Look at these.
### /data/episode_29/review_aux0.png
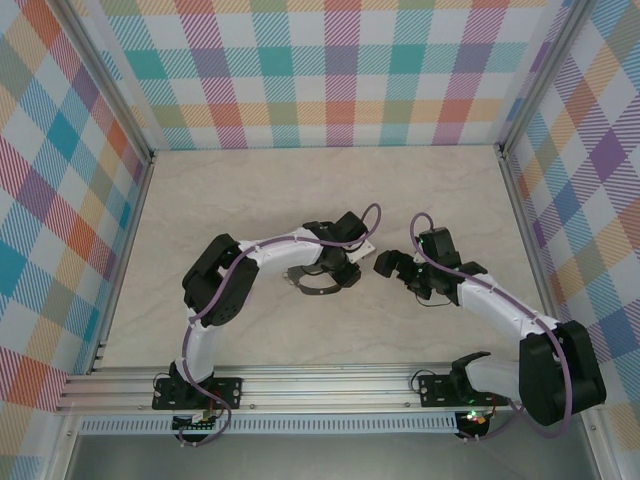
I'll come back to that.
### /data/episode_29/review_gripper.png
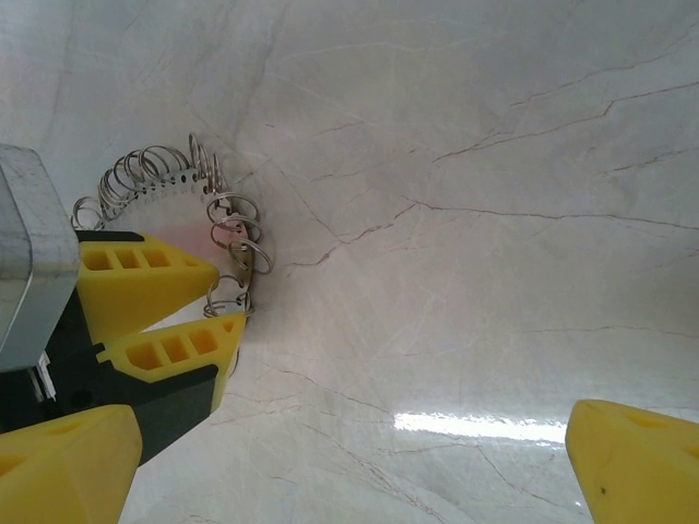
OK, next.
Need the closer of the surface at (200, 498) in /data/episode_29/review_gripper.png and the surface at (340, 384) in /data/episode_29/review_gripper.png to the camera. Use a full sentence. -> Of the surface at (200, 498) in /data/episode_29/review_gripper.png and the surface at (340, 384) in /data/episode_29/review_gripper.png, the camera is closer to the surface at (340, 384) in /data/episode_29/review_gripper.png.
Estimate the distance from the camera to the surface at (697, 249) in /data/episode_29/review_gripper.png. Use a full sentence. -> In camera coordinates, the surface at (697, 249) in /data/episode_29/review_gripper.png has a depth of 0.104 m.
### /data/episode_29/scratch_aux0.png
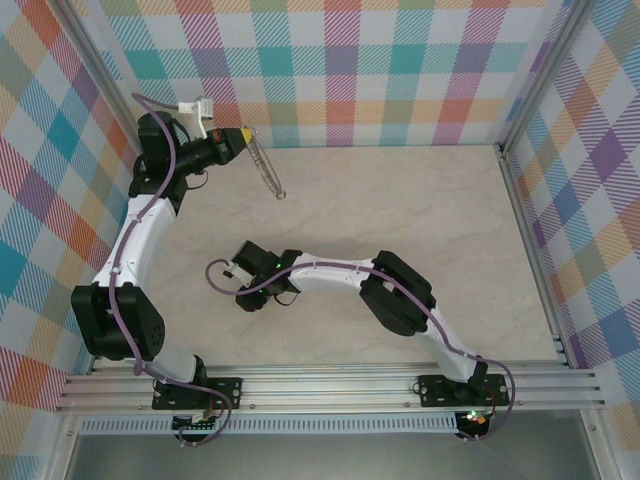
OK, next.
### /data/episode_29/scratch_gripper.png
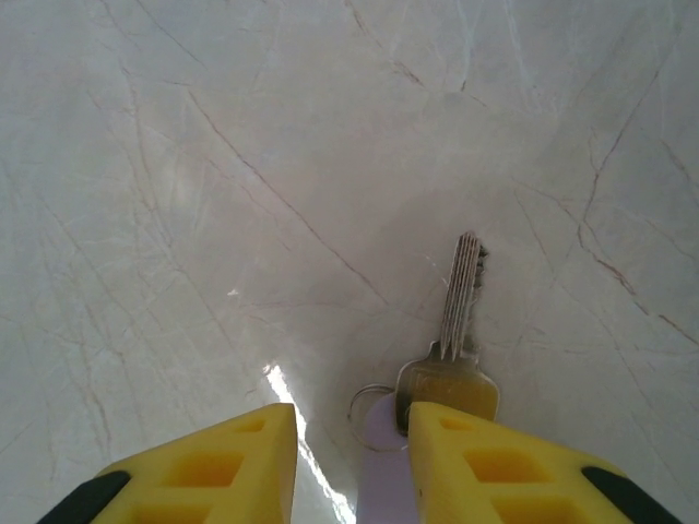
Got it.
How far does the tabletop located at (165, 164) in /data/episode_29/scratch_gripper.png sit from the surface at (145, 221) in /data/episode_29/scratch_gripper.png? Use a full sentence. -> Going straight from the surface at (145, 221) in /data/episode_29/scratch_gripper.png to the tabletop located at (165, 164) in /data/episode_29/scratch_gripper.png covers 0.019 m.
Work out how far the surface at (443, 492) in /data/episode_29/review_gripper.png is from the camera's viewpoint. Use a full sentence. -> Seen from the camera, the surface at (443, 492) in /data/episode_29/review_gripper.png lies at a depth of 0.157 m.
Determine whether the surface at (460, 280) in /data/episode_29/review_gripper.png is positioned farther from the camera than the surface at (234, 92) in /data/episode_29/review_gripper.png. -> no
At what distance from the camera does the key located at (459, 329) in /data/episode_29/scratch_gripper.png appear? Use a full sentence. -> From where the picture was taken, the key located at (459, 329) in /data/episode_29/scratch_gripper.png is about 0.107 m away.
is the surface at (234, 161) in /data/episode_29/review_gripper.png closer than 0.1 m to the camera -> no
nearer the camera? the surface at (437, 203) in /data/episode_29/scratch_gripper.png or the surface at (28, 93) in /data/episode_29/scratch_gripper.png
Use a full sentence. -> The nearer to the camera, of the surface at (437, 203) in /data/episode_29/scratch_gripper.png and the surface at (28, 93) in /data/episode_29/scratch_gripper.png, is the surface at (437, 203) in /data/episode_29/scratch_gripper.png.
